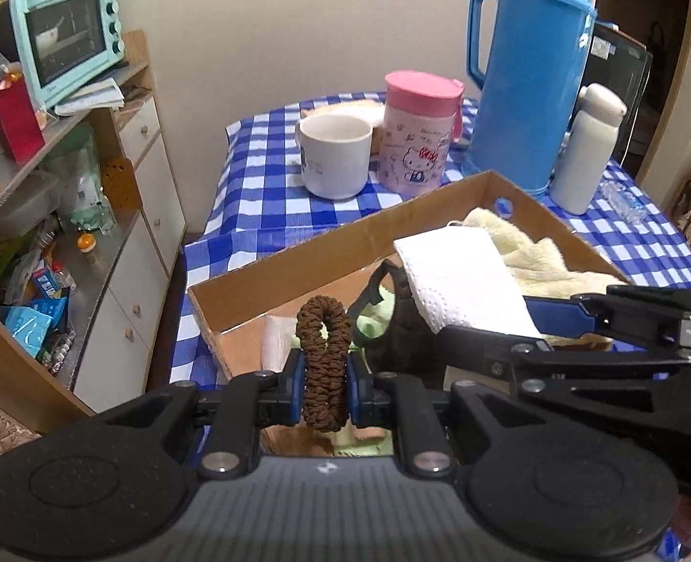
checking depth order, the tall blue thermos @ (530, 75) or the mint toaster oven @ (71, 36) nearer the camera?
the tall blue thermos

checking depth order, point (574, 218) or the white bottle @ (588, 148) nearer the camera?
the white bottle @ (588, 148)

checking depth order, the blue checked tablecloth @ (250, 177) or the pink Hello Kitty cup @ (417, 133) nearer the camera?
the pink Hello Kitty cup

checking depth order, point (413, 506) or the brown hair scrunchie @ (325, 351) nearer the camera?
point (413, 506)

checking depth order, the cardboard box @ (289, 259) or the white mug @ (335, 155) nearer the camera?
the cardboard box

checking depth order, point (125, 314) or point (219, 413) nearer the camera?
point (219, 413)

